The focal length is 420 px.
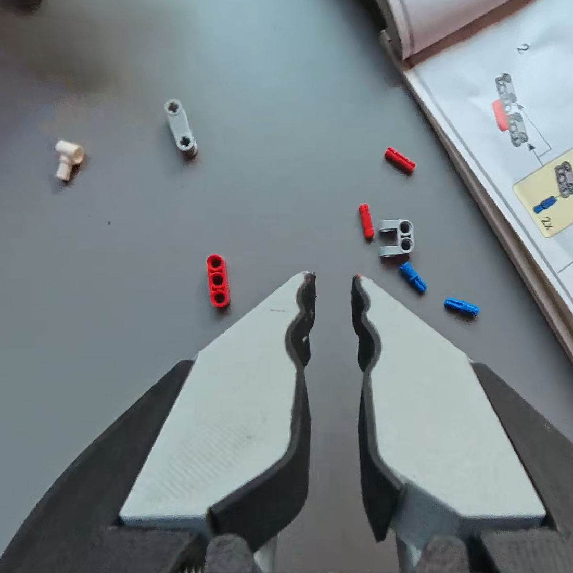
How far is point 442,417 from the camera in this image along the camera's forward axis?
7.6 cm

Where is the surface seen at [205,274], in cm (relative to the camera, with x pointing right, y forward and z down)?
(-3.6, 20.0, -0.4)

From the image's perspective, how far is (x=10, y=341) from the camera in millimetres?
201

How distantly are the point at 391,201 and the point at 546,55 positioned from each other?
0.335 ft

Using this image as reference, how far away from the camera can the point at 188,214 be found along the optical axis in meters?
0.20

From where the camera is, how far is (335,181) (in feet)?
0.66

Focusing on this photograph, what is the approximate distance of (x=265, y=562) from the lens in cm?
17.5

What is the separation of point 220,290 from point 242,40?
0.12 meters

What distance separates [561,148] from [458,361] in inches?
6.24

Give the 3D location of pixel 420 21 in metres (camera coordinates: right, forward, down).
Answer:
(0.060, 0.189, -0.115)

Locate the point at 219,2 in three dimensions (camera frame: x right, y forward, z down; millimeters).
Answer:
(-29, 213, -131)

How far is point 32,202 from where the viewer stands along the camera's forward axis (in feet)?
0.68

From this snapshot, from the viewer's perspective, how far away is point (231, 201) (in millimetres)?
203

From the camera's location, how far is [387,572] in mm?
181

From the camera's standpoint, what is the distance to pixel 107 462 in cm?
7.3
